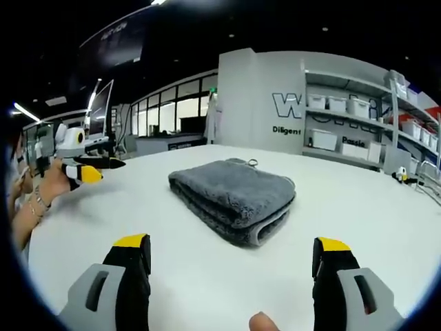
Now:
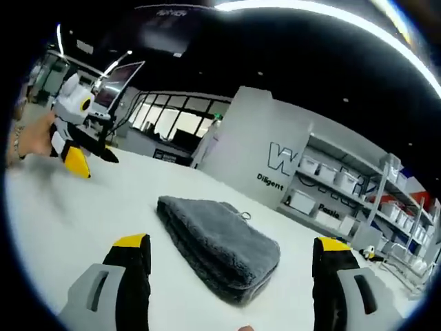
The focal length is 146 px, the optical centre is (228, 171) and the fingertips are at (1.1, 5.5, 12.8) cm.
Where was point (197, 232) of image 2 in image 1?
[198, 187]
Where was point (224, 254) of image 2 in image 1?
[221, 196]
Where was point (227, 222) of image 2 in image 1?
[232, 173]
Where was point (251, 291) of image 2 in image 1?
[258, 228]
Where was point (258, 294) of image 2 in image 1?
[274, 233]
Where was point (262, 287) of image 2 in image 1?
[278, 225]
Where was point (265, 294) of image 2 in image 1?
[283, 231]
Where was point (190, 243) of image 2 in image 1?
[198, 200]
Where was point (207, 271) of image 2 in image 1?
[214, 219]
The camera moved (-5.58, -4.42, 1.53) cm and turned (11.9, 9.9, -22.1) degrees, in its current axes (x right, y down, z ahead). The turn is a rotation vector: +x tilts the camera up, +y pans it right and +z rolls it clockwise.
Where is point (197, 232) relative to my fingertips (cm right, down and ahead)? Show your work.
In image 1: (198, 187)
Lens distortion: small
Without the rotation = (198, 187) rotated by (-11.9, -9.9, 22.1) degrees = (159, 201)
Shift in x = 159 - 197 = -38 px
Pixels from centre = 159 - 228 = -69 px
Depth = (focal length · move right - pixels from centre · move ahead) / shift = (146 · (-5.58) - (-69) · 1.53) / (-38) = (-814.68 - (-105.57)) / (-38) = -709.11 / (-38) = 18.7 cm
Right of the camera ≈ -4.2 cm
Down from the camera ≈ 8.4 cm
Offset = (right, down, depth) - fingertips = (-4.2, 8.4, 18.7) - (1.1, 5.5, 12.8) = (-5.3, 2.9, 5.9) cm
Between the fingers? no
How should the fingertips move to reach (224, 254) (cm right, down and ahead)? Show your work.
In image 1: (221, 196)
Lens distortion: large, but it has little effect on this depth
Without the rotation = (221, 196) rotated by (-11.9, -9.9, 22.1) degrees = (179, 219)
Shift in x = 179 - 224 = -45 px
Pixels from centre = 179 - 228 = -49 px
Depth = (focal length · move right - pixels from centre · move ahead) / shift = (146 · (-5.58) - (-49) · 1.53) / (-45) = (-814.68 - (-74.97)) / (-45) = -739.71 / (-45) = 16.4 cm
Right of the camera ≈ -0.4 cm
Down from the camera ≈ 10.6 cm
Offset = (right, down, depth) - fingertips = (-0.4, 10.6, 16.4) - (1.1, 5.5, 12.8) = (-1.5, 5.1, 3.6) cm
Between the fingers? no
